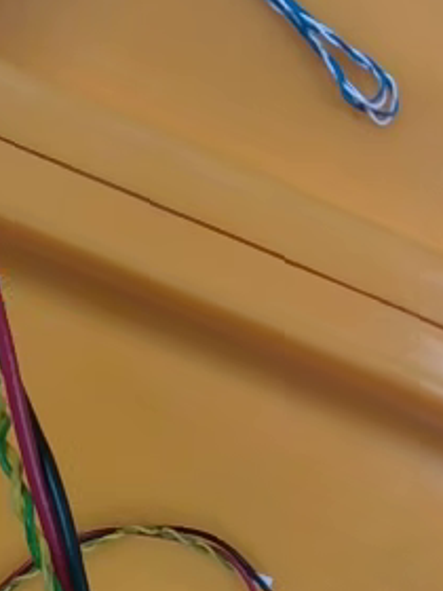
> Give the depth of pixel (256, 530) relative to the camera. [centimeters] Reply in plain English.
Seen from the camera, pixel (256, 530) lies at a depth of 25.7cm.
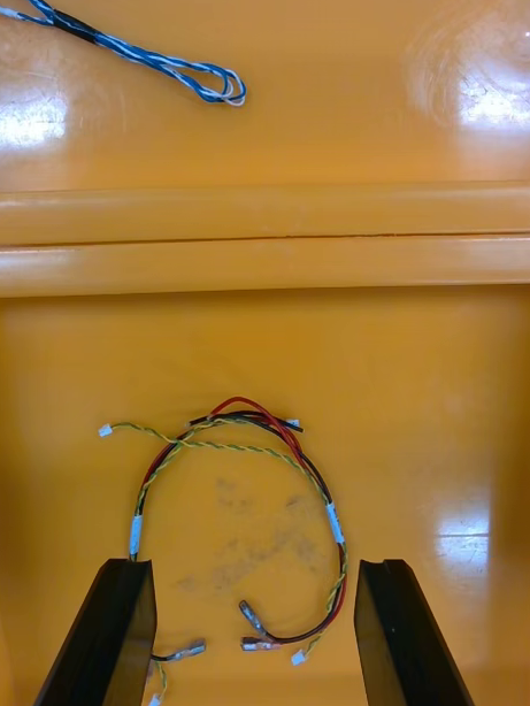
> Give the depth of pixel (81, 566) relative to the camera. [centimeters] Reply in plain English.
Seen from the camera, pixel (81, 566) lies at a depth of 23.4cm.
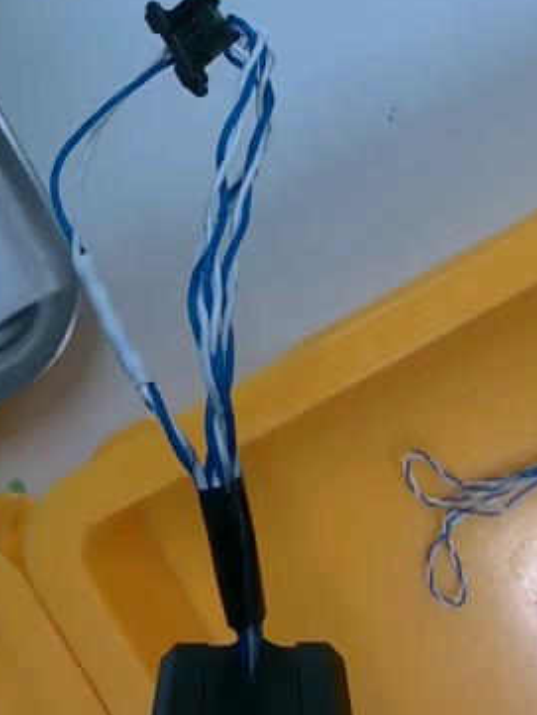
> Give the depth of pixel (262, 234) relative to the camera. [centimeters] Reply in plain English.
Seen from the camera, pixel (262, 234) lies at a depth of 28.0cm.
